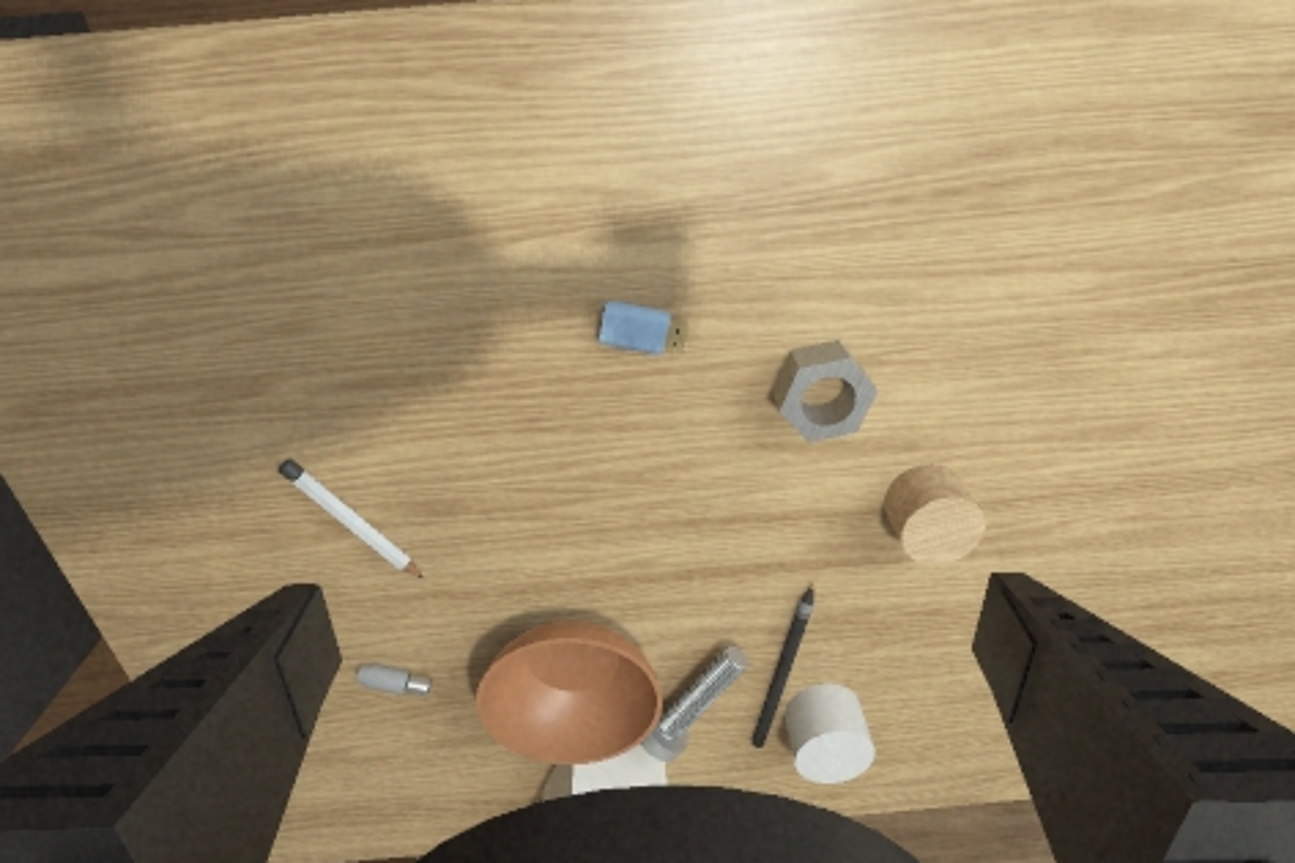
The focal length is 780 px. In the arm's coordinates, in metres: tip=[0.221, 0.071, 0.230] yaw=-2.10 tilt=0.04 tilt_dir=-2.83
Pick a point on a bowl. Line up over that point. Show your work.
Bowl: pixel (570, 694)
Going straight down, the gripper lands at: (638, 222)
Offset right in the picture ≈ -0.047 m
Offset up in the picture ≈ -0.274 m
Picture right, in the arm's axes = (cos(yaw), sin(yaw)) = (cos(-2.10), sin(-2.10)) = (-0.505, -0.863)
Picture up, in the arm's axes = (-sin(yaw), cos(yaw)) = (0.863, -0.505)
Move = offset right × picture right + offset up × picture up = -0.047 × (-0.505, -0.863) + (-0.274) × (0.863, -0.505) = (-0.213, 0.179) m
Target = tip + move = (0.221, 0.071) + (-0.213, 0.179) = (0.008, 0.250) m
Length of the move = √((-0.213)² + 0.179²) = 0.278 m
Already lined up (within 0.02 m)? 0.278 ≥ 0.02, so no
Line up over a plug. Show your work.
Plug: pixel (642, 330)
Going straight down, the gripper lands at: (638, 222)
Offset right in the picture ≈ 0.000 m
Offset up in the picture ≈ -0.044 m
Picture right, in the arm's axes = (cos(yaw), sin(yaw)) = (cos(-2.10), sin(-2.10)) = (-0.505, -0.863)
Picture up, in the arm's axes = (-sin(yaw), cos(yaw)) = (0.863, -0.505)
Move = offset right × picture right + offset up × picture up = 0.000 × (-0.505, -0.863) + (-0.044) × (0.863, -0.505) = (-0.038, 0.022) m
Target = tip + move = (0.221, 0.071) + (-0.038, 0.022) = (0.183, 0.093) m
Length of the move = √((-0.038)² + 0.022²) = 0.044 m
Already lined up (within 0.02 m)? 0.044 ≥ 0.02, so no
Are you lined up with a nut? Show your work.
Nut: pixel (830, 412)
Going straight down, the gripper lands at: (638, 222)
Offset right in the picture ≈ 0.088 m
Offset up in the picture ≈ -0.087 m
Picture right, in the arm's axes = (cos(yaw), sin(yaw)) = (cos(-2.10), sin(-2.10)) = (-0.505, -0.863)
Picture up, in the arm's axes = (-sin(yaw), cos(yaw)) = (0.863, -0.505)
Move = offset right × picture right + offset up × picture up = 0.088 × (-0.505, -0.863) + (-0.087) × (0.863, -0.505) = (-0.120, -0.032) m
Target = tip + move = (0.221, 0.071) + (-0.120, -0.032) = (0.101, 0.039) m
Length of the move = √((-0.120)² + (-0.032)²) = 0.124 m
Lined up (within 0.02 m)? 0.124 ≥ 0.02, so no
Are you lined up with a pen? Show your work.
Pen: pixel (784, 667)
Going straight down, the gripper lands at: (638, 222)
Offset right in the picture ≈ 0.078 m
Offset up in the picture ≈ -0.256 m
Picture right, in the arm's axes = (cos(yaw), sin(yaw)) = (cos(-2.10), sin(-2.10)) = (-0.505, -0.863)
Picture up, in the arm's axes = (-sin(yaw), cos(yaw)) = (0.863, -0.505)
Move = offset right × picture right + offset up × picture up = 0.078 × (-0.505, -0.863) + (-0.256) × (0.863, -0.505) = (-0.260, 0.062) m
Target = tip + move = (0.221, 0.071) + (-0.260, 0.062) = (-0.039, 0.133) m
Length of the move = √((-0.260)² + 0.062²) = 0.267 m
Lined up (within 0.02 m)? 0.267 ≥ 0.02, so no
